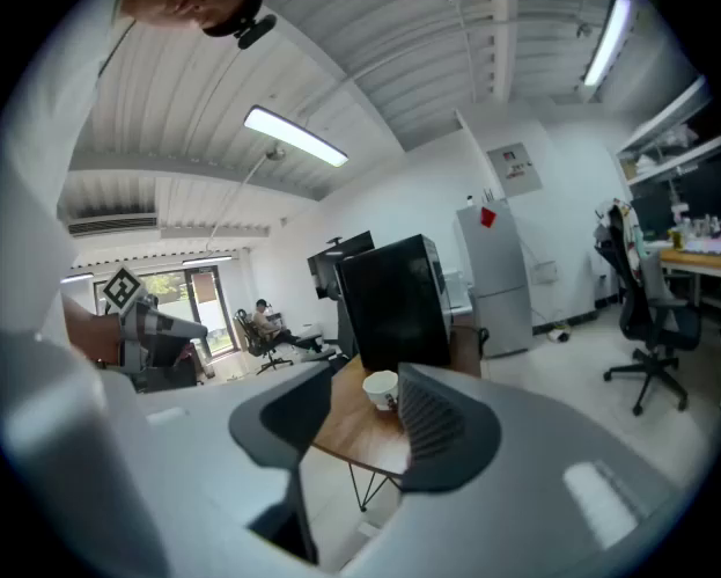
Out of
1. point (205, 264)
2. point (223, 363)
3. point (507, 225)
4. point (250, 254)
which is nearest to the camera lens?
point (507, 225)

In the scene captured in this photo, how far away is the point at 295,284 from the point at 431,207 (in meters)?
2.874

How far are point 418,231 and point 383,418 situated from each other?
216.6 cm

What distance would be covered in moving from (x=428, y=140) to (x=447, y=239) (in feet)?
4.699

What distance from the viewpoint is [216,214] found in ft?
7.936

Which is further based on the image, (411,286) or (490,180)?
(490,180)

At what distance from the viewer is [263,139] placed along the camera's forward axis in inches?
55.49

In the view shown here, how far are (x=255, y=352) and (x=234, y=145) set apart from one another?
111.04 inches

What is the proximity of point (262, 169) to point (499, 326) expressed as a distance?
3418 mm

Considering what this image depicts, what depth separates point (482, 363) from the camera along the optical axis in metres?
1.453

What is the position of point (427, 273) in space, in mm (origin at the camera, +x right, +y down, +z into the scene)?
(217, -48, 539)

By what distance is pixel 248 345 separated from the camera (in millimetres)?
2568

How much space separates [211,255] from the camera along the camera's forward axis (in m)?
3.577

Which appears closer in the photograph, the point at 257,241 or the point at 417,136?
the point at 417,136

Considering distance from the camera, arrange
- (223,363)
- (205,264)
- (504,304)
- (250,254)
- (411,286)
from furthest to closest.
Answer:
(250,254)
(205,264)
(223,363)
(504,304)
(411,286)

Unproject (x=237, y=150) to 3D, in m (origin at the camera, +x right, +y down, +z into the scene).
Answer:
(-1.426, -1.582, 1.412)

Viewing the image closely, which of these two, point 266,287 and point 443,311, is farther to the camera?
point 266,287

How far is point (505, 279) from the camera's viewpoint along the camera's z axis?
4.320 ft

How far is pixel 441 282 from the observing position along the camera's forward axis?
0.693 m

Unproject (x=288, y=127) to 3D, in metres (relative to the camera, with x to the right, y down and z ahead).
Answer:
(-0.611, -1.344, 1.068)

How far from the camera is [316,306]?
328.2 cm

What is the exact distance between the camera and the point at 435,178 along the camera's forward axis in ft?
6.253

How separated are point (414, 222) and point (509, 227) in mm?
1166
